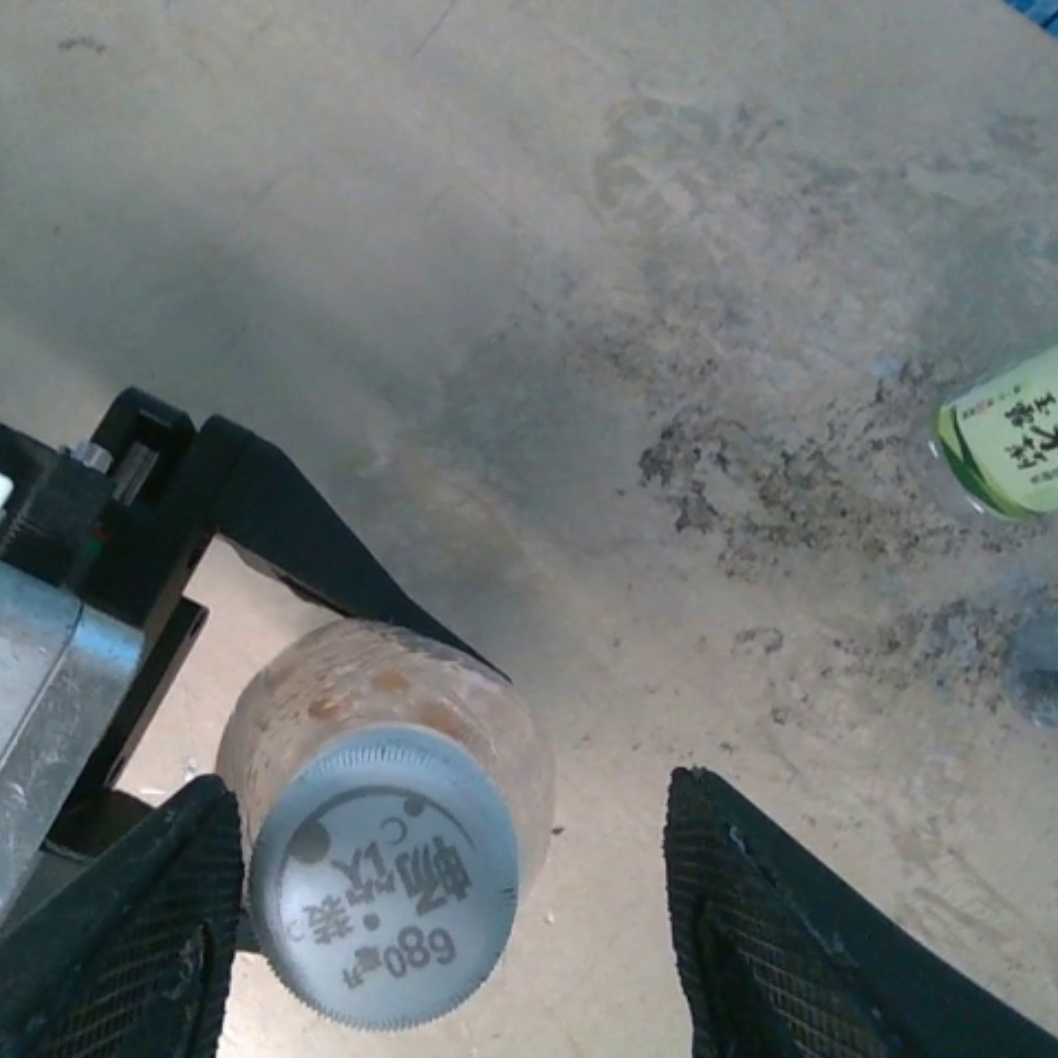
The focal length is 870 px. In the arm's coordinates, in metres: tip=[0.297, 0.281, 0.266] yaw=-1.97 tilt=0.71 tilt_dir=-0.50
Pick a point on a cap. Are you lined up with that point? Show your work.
Cap: at (384, 865)
Going straight down, the gripper lands at: (454, 817)
Error right in the image ≈ -0.008 m
Error up in the image ≈ -0.005 m
Image right, in the arm's axes = (cos(yaw), sin(yaw)) = (cos(-1.97), sin(-1.97)) = (-0.389, -0.921)
Image up, in the arm's axes = (-sin(yaw), cos(yaw)) = (0.921, -0.389)
Move = error right × image right + error up × image up = -0.008 × (-0.389, -0.921) + (-0.005) × (0.921, -0.389) = (-0.001, 0.009) m
New position = tip + move = (0.297, 0.281) + (-0.001, 0.009) = (0.296, 0.290) m
Length of the move = √((-0.001)² + 0.009²) = 0.009 m
Lined up (within 0.02 m)? 0.009 < 0.02, so yes
